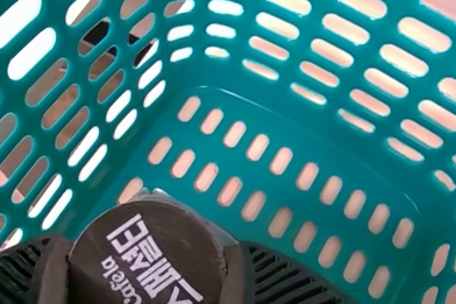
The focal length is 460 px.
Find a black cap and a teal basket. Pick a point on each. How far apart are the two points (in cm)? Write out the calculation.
Black cap: at (148, 261), depth ≈ 11.1 cm
Teal basket: at (334, 96), depth ≈ 27.4 cm
Offset across the image ≈ 13.0 cm
Depth offset = 27.4 - 11.1 = 16.3 cm
Straight-line distance = sqrt(offset across the image^2 + depth offset^2) = sqrt(13.0^2 + 16.3^2) = 20.8 cm
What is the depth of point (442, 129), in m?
0.25
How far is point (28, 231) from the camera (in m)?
0.23
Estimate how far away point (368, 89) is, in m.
0.26
